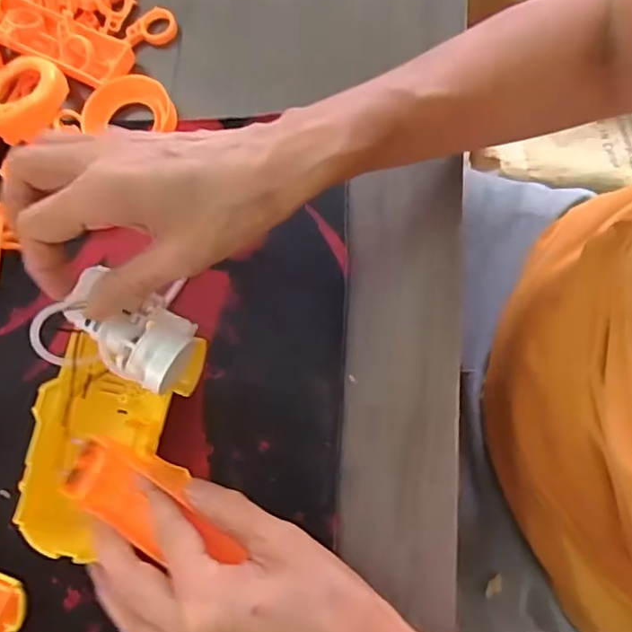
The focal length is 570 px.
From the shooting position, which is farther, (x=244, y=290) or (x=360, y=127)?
(x=244, y=290)

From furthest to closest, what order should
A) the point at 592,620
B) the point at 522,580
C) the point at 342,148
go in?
the point at 522,580, the point at 592,620, the point at 342,148

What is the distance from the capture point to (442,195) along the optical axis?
33.5 centimetres

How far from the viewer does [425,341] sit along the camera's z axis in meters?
0.33

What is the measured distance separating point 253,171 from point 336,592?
0.597 ft

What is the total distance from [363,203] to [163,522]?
20.3cm

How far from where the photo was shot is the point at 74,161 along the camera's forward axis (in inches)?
10.26

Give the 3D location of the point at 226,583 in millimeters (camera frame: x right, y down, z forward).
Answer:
(-37, 112, 237)

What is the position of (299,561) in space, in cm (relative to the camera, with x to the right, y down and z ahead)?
(-0.7, 10.7, 24.5)

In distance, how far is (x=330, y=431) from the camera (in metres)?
0.32

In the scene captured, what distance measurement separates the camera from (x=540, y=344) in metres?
0.35

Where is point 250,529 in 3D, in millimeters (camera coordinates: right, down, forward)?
(-29, 96, 255)

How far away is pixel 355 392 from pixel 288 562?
0.10 meters

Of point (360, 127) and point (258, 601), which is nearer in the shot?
point (258, 601)

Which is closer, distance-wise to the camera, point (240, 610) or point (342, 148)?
point (240, 610)

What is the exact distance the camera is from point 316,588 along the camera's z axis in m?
0.23

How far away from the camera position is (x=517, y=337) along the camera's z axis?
1.253ft

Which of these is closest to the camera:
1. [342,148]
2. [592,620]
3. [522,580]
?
[342,148]

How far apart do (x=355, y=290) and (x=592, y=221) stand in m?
0.20

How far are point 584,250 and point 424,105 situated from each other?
0.17 metres

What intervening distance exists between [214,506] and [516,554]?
21.8 centimetres

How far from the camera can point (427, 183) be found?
0.33 m

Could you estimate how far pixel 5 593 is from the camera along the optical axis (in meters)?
0.30
